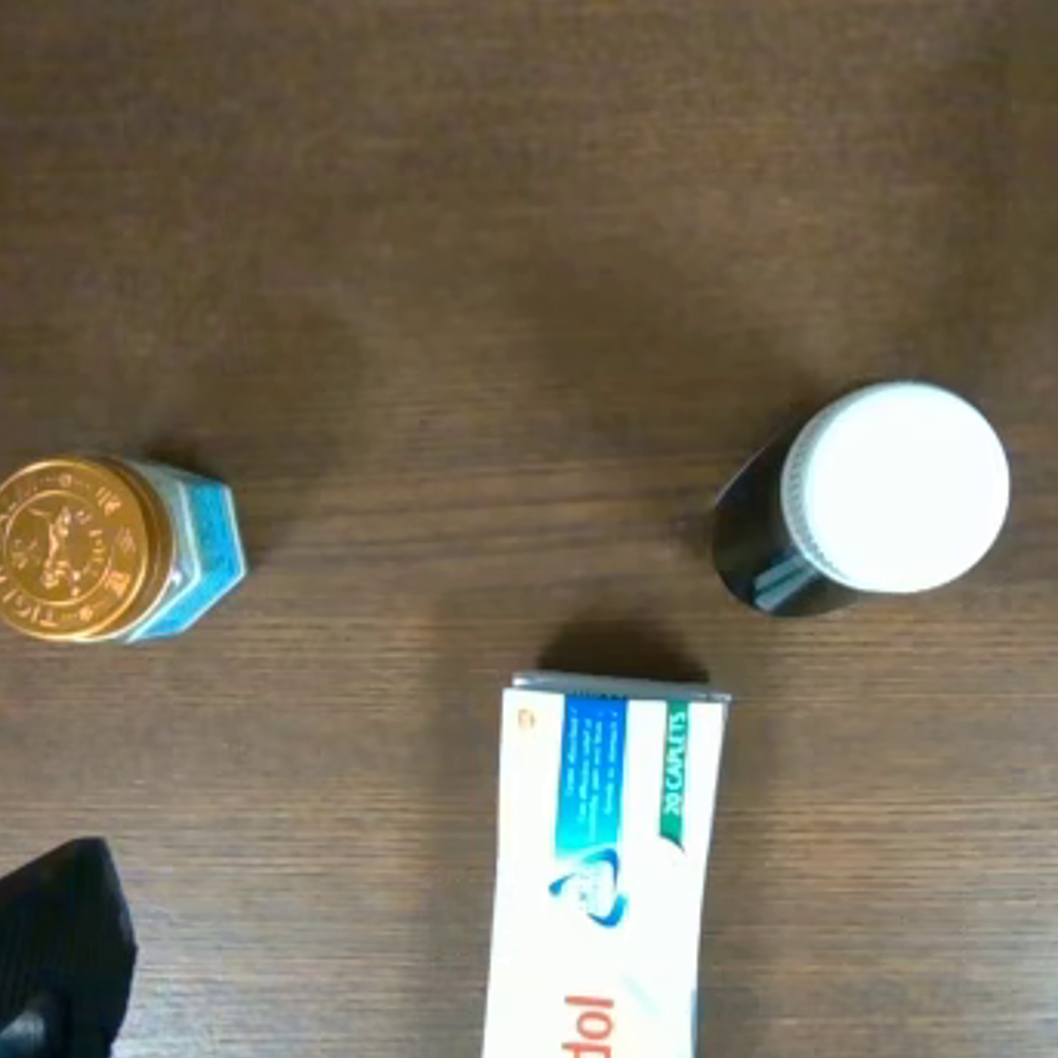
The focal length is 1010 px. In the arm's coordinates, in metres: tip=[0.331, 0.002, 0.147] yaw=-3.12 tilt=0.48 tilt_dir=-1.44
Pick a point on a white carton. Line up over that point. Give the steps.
White carton: at (606, 738)
Spot straight below the gripper: (648, 704)
Error right in the image ≈ -0.009 m
Error up in the image ≈ -0.007 m
Image right, in the arm's axes = (cos(yaw), sin(yaw)) = (cos(-3.12), sin(-3.12)) = (-1.000, -0.022)
Image up, in the arm's axes = (-sin(yaw), cos(yaw)) = (0.022, -1.000)
Move = error right × image right + error up × image up = -0.009 × (-1.000, -0.022) + (-0.007) × (0.022, -1.000) = (0.009, 0.007) m
New position = tip + move = (0.331, 0.002) + (0.009, 0.007) = (0.340, 0.009) m
Distance to move = √(0.009² + 0.007²) = 0.011 m
Lined up before the move (within 0.02 m)? 0.011 < 0.02, so yes
